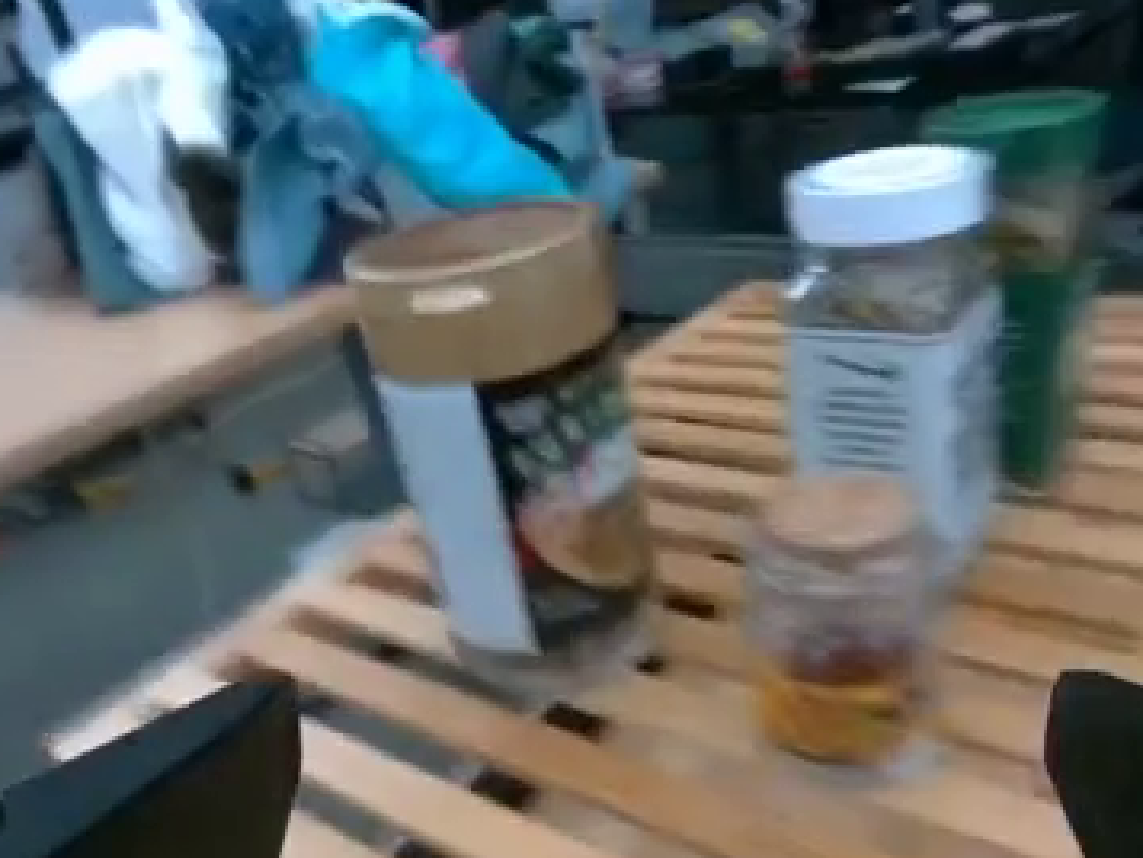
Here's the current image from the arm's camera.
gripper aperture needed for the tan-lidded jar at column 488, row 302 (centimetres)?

About 5.4 cm.

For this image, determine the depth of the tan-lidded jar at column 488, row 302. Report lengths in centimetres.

About 21.4 cm.

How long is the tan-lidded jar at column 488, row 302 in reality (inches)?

About 4.6 in.

